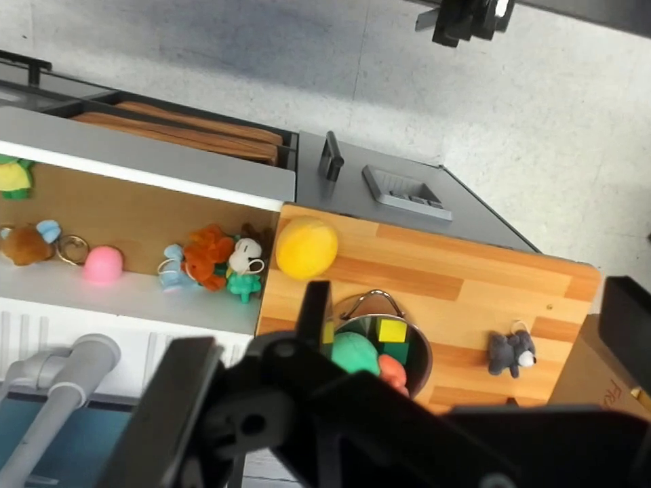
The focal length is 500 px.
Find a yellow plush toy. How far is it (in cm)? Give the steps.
Position in the image: (306, 247)
Endpoints: (301, 280), (313, 217)
Apparent size = √((313 - 301)² + (280 - 217)²) = 64 px
Physical size ≈ 6.8 cm
Depth = focal length · physical size / apparent size = 500 · 6.8 / 64 = 53.1 cm
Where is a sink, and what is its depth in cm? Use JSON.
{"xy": [129, 215], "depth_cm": 59.2}
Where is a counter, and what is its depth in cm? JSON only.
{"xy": [419, 261], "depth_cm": 56.3}
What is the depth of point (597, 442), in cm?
9.1
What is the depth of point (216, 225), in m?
0.61
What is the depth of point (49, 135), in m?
0.52
